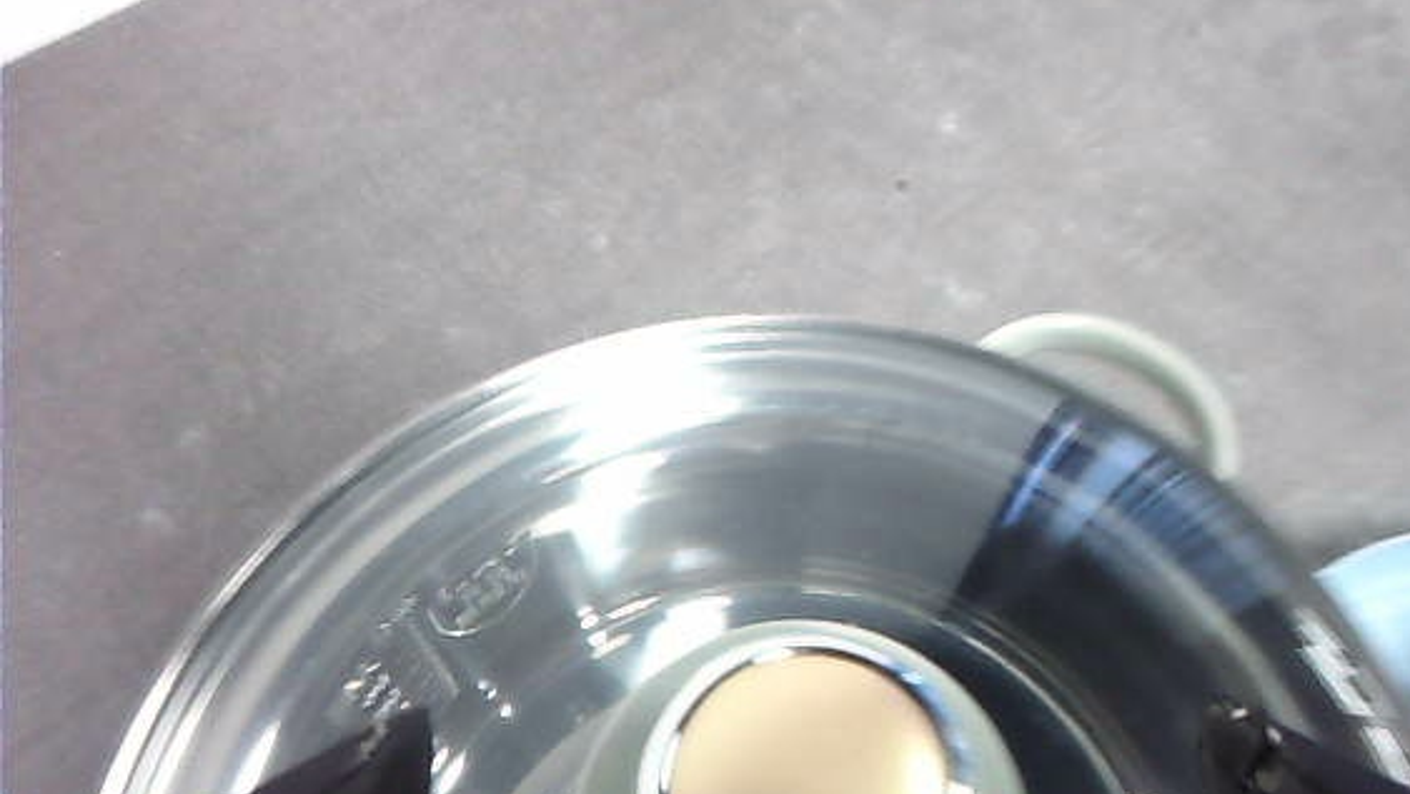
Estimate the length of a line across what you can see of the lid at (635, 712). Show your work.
True size ~ 23.9 cm
Edges: (141, 712), (1388, 712)
Apparent size = 1388 - 141 = 1247 px
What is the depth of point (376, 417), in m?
0.395
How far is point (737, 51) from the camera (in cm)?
48.8
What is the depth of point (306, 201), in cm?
43.7
